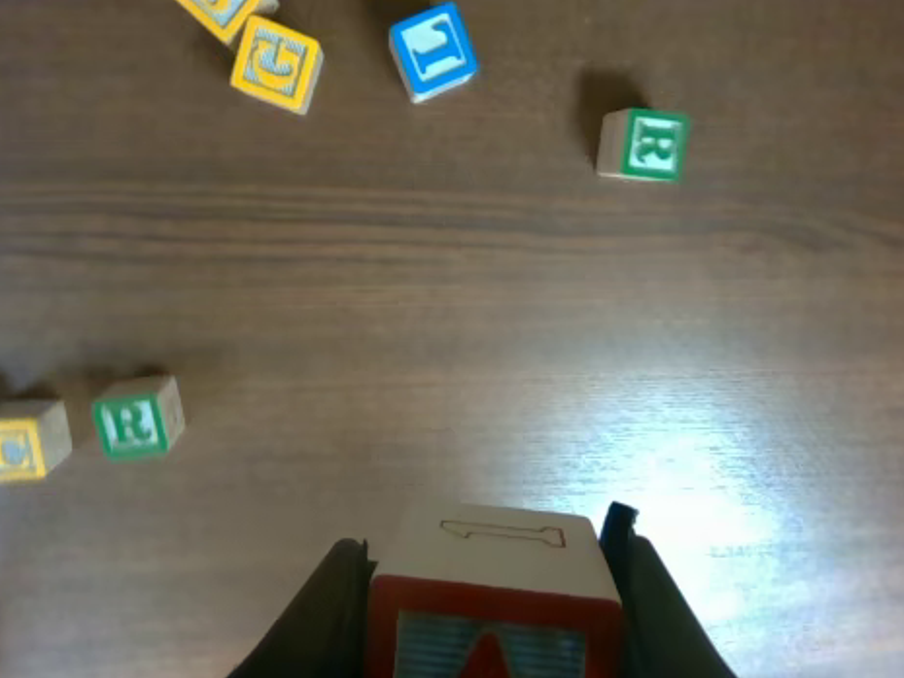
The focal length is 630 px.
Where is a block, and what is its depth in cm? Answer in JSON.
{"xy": [432, 53], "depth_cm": 27.4}
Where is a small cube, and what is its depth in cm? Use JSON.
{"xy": [139, 414], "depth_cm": 29.9}
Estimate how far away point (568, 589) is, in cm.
7.3
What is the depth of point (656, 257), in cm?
34.4
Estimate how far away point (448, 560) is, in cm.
7.7
